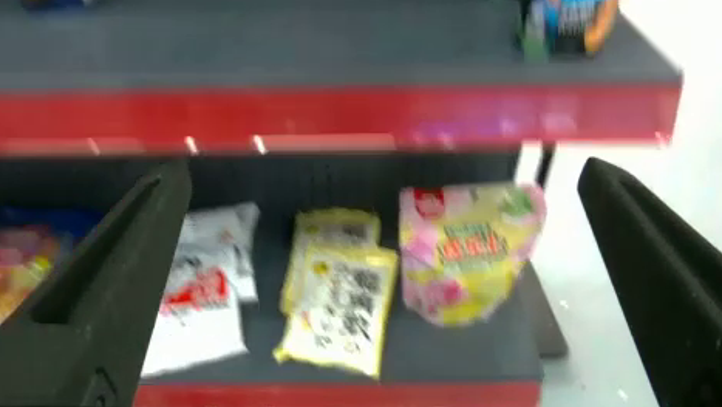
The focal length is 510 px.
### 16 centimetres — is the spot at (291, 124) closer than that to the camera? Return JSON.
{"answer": false}

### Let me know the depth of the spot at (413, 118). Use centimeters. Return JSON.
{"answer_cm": 35.0}

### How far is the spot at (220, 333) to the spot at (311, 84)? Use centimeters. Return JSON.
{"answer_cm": 43.4}

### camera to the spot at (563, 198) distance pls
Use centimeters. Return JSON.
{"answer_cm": 164.7}

